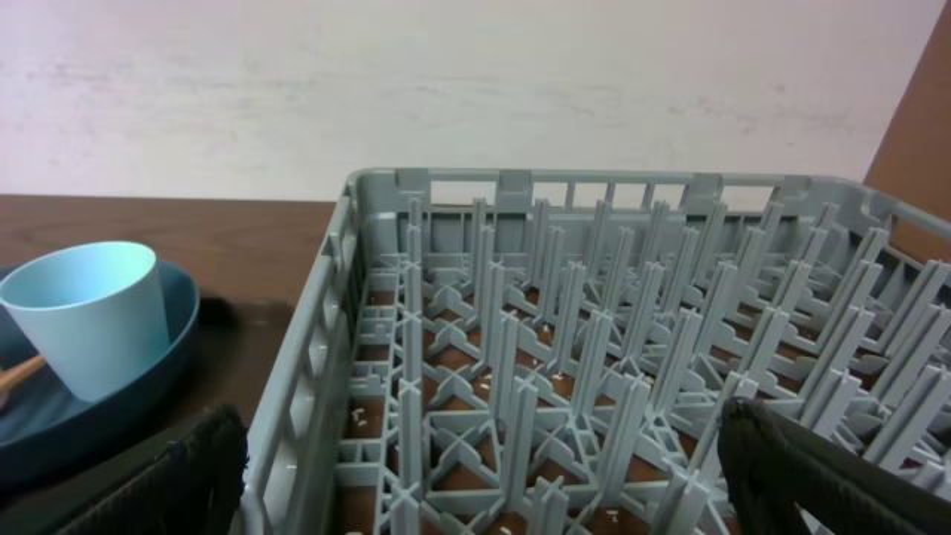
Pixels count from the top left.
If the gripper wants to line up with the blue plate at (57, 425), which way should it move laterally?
Left

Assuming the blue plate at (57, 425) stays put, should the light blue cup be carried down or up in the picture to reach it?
Down

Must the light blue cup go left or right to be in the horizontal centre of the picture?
Right

